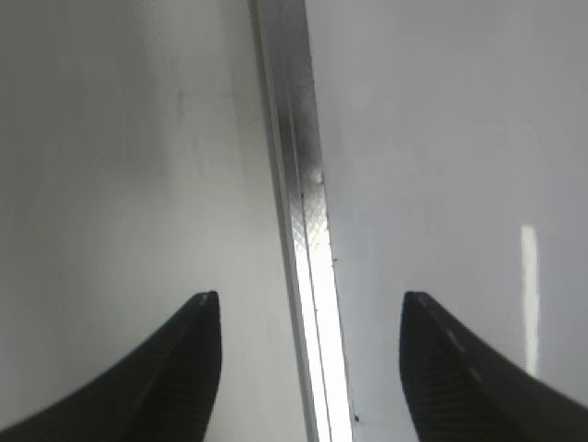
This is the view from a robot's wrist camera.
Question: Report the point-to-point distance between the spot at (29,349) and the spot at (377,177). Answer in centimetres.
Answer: They're about 15.2 centimeters apart.

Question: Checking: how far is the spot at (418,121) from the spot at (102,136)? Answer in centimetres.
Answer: My estimate is 12.3 centimeters.

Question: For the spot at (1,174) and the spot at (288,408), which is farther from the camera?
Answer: The spot at (288,408) is deeper.

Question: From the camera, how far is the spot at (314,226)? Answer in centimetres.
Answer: Around 18.5 centimeters.

